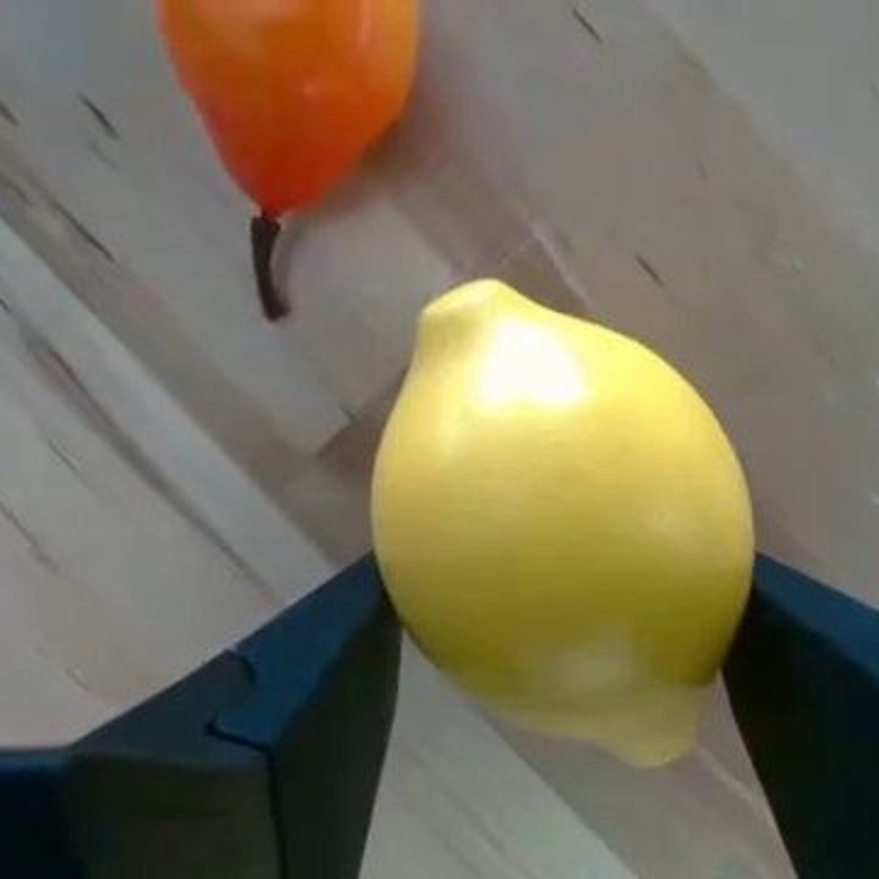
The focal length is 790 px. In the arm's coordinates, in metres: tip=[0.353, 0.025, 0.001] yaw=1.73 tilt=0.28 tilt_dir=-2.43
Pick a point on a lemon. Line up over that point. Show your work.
Lemon: at (565, 516)
Going straight down, the gripper lands at: (571, 574)
Gap right in the image ≈ 0.001 m
Gap up in the image ≈ 0.014 m
Image right, in the arm's axes = (cos(yaw), sin(yaw)) = (cos(1.73), sin(1.73)) = (-0.159, 0.987)
Image up, in the arm's axes = (-sin(yaw), cos(yaw)) = (-0.987, -0.159)
Move = gap right × image right + gap up × image up = 0.001 × (-0.159, 0.987) + 0.014 × (-0.987, -0.159) = (-0.014, -0.001) m
Goal = tip + move = (0.353, 0.025) + (-0.014, -0.001) = (0.339, 0.024) m
Length of the move = √((-0.014)² + (-0.001)²) = 0.014 m
Lined up already (within 0.02 m)? 0.014 < 0.02, so yes
